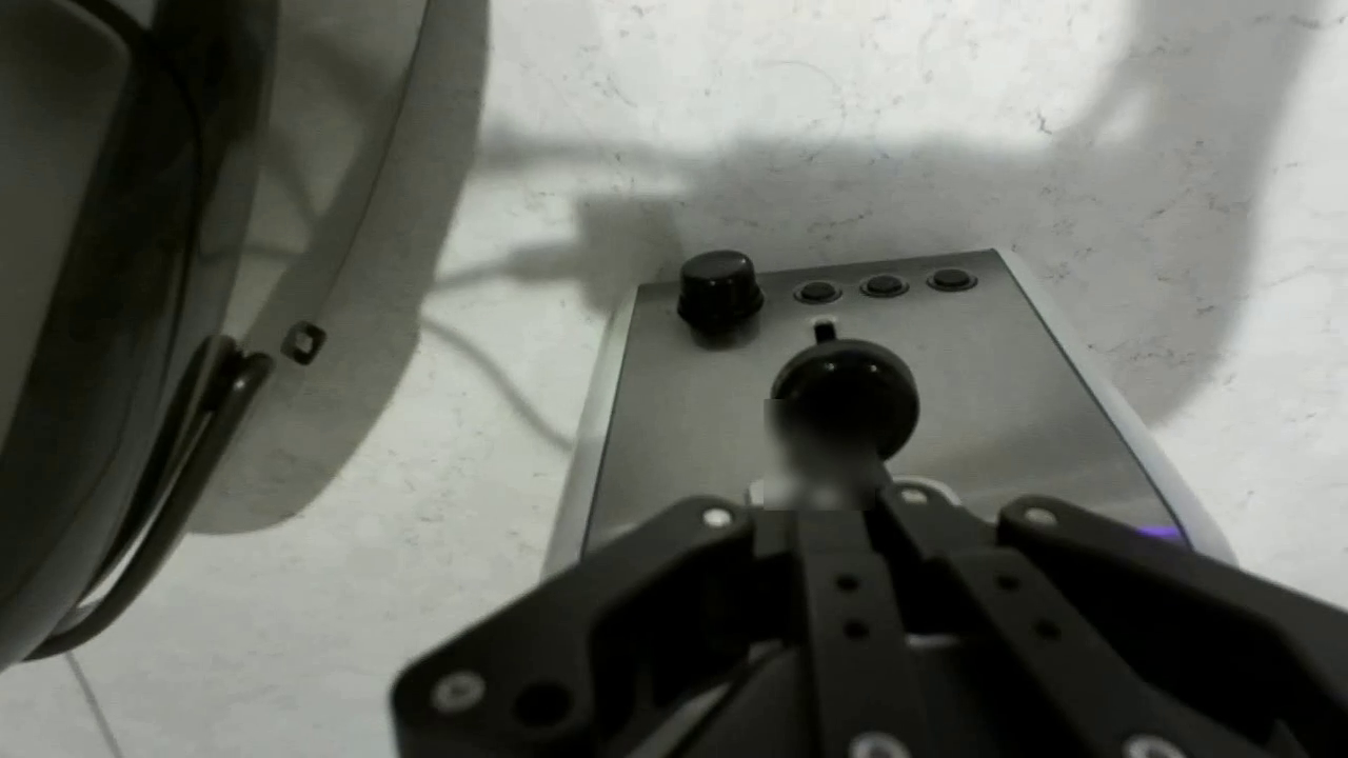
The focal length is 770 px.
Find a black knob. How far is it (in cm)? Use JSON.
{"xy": [719, 290], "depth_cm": 25.0}
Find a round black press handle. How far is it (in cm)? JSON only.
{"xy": [852, 381], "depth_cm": 16.7}
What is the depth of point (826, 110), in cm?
27.4
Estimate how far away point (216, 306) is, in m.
0.172
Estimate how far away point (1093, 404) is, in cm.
19.7
